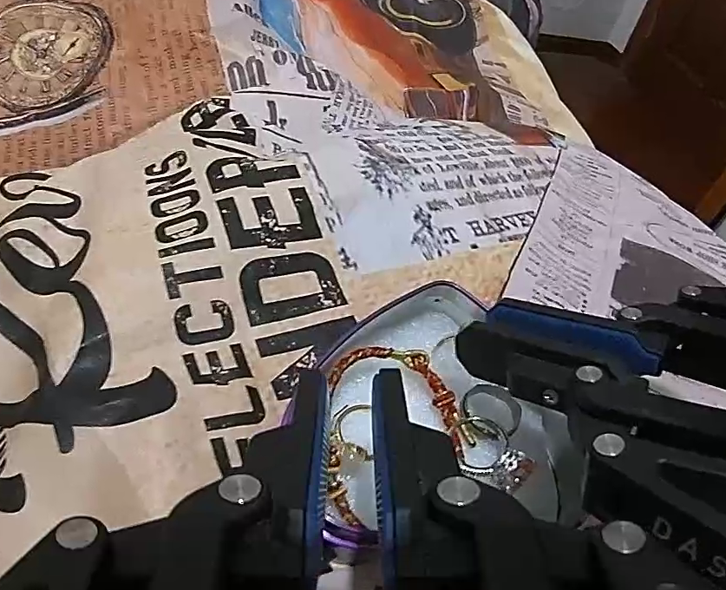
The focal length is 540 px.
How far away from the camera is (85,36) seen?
381mm

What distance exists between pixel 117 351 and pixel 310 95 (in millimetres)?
272

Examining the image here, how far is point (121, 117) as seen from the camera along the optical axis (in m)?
0.360

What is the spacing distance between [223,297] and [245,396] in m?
0.042

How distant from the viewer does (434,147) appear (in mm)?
292

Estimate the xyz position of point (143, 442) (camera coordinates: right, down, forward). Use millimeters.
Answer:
(-70, 48, 156)

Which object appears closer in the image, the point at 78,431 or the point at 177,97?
the point at 78,431

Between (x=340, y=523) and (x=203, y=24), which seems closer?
(x=340, y=523)

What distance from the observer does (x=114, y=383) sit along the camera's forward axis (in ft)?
0.549

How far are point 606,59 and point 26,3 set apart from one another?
7.184 feet

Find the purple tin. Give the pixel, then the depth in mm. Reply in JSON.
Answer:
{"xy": [425, 301], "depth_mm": 191}

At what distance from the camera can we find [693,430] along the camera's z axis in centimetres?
9.8

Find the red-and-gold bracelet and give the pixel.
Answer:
(421, 366)

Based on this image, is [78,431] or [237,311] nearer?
[78,431]

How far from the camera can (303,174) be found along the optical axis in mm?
240

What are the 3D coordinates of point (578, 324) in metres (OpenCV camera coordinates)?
(0.064, 0.009, 0.150)

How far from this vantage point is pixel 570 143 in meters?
0.350

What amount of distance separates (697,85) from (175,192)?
6.596ft

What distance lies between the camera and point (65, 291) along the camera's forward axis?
0.641 feet
